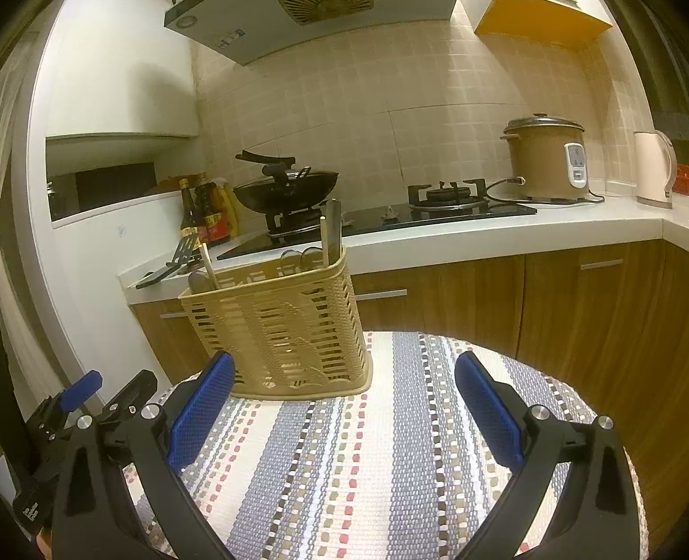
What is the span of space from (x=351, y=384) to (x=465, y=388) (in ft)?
0.647

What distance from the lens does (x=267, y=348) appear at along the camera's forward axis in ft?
0.867

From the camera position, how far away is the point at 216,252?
0.757 meters

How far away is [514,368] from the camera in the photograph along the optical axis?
0.239m

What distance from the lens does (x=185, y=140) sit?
37.75 inches

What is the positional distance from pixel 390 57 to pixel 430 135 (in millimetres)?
351

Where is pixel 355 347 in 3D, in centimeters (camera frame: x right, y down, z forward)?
(1.1, 6.6, 26.1)

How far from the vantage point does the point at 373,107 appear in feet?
2.793

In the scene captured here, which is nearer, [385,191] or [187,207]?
[187,207]

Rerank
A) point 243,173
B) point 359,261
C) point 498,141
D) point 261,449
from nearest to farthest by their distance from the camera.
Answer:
point 261,449 < point 359,261 < point 498,141 < point 243,173

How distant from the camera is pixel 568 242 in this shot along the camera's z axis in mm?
363

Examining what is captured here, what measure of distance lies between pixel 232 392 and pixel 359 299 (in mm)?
266

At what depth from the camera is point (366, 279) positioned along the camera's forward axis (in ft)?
1.530

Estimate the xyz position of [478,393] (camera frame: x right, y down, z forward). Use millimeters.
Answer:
(48, 41, 83)

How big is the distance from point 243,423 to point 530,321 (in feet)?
1.738

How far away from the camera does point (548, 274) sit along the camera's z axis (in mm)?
409

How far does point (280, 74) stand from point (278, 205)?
65.4 cm

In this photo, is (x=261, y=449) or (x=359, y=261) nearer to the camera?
(x=261, y=449)

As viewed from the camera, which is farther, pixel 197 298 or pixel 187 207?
pixel 187 207

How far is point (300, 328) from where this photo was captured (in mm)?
251

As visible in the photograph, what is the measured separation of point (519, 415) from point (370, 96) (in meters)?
1.055

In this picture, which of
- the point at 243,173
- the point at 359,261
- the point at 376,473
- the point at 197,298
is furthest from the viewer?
the point at 243,173

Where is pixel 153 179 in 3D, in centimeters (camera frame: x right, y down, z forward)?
(-96.3, -50.8, 106.0)
